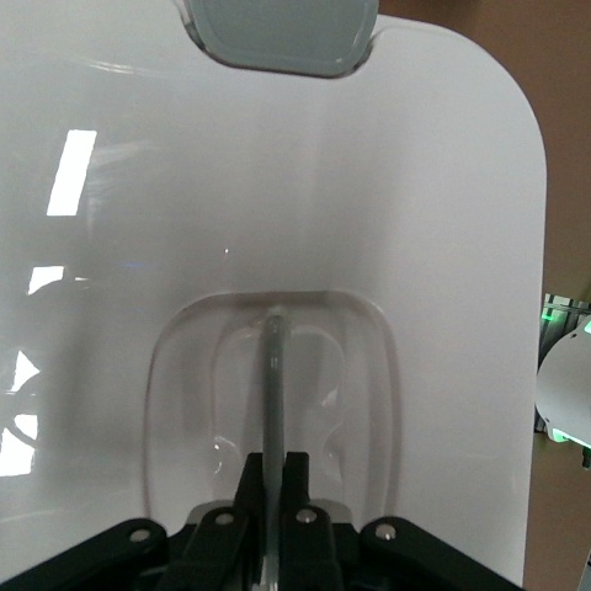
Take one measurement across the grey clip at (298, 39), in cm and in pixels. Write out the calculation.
Physical size ~ 7.2 cm
Edges: (192, 39), (371, 39)
Size in pixels = 371 - 192 = 179 px
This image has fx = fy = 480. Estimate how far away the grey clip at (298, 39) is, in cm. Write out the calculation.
Distance = focal length * physical size / size in pixels = 480 * 7.2 / 179 = 19.3 cm
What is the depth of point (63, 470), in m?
0.20
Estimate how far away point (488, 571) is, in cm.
9.6
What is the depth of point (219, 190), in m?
0.21
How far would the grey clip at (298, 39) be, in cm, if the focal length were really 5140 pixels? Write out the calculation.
Distance = focal length * physical size / size in pixels = 5140 * 7.2 / 179 = 206.7 cm
